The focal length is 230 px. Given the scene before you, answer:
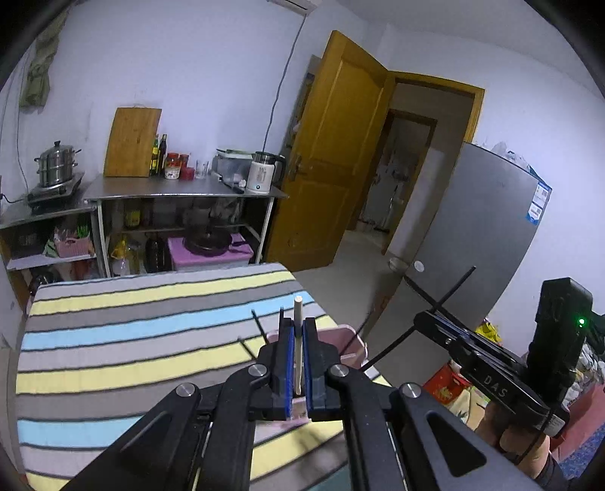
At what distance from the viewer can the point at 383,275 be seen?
2.534 meters

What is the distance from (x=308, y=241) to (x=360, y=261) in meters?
0.958

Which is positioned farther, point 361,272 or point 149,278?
point 361,272

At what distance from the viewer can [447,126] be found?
2012 mm

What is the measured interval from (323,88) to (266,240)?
3.841ft

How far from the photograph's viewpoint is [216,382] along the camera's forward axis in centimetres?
34.6

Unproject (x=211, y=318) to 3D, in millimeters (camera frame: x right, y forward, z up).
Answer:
(-191, 469, -118)

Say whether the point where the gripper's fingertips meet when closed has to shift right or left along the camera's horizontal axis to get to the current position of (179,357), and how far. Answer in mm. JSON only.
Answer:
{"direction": "left", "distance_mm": 219}

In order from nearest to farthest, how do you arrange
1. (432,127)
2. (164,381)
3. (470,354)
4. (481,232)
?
1. (470,354)
2. (164,381)
3. (481,232)
4. (432,127)

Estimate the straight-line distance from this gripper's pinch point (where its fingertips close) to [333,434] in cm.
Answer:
32.1

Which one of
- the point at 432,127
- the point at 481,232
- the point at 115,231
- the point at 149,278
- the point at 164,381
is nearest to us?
the point at 164,381

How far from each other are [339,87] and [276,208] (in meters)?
0.986

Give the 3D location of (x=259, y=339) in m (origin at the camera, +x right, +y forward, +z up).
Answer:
(-0.084, 0.462, -0.158)

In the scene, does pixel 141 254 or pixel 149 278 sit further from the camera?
pixel 141 254

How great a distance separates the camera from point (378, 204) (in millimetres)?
3697

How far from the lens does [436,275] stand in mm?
991

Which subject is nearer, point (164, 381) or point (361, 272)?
point (164, 381)

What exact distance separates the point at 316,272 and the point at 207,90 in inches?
69.40

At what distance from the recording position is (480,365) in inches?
4.19

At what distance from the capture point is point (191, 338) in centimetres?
40.7

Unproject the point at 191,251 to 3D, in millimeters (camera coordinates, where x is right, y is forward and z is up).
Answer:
(-659, 1307, 78)

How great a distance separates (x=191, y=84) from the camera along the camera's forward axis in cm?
101.2

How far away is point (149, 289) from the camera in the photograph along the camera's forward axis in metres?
0.472

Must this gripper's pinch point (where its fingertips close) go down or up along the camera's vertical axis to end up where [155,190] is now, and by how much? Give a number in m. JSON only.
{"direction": "up", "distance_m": 0.408}

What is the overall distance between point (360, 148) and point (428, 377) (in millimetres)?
1707

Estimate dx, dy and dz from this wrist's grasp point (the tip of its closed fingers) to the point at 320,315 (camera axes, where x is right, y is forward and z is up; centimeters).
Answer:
(5.5, 45.0, -9.5)

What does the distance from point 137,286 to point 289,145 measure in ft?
5.275
